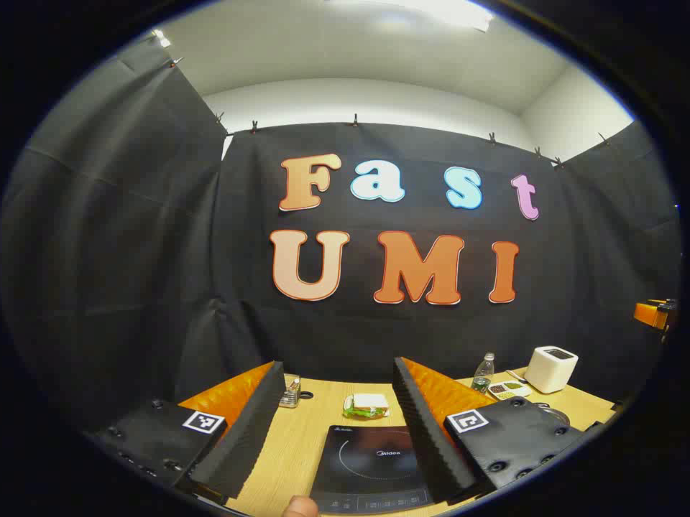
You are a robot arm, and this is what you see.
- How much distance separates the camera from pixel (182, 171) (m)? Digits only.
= 0.652
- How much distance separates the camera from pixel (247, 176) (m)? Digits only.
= 0.944
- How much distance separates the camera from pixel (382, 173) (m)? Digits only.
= 0.951
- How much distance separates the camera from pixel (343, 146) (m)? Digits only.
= 0.972
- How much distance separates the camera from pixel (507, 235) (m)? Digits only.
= 0.872
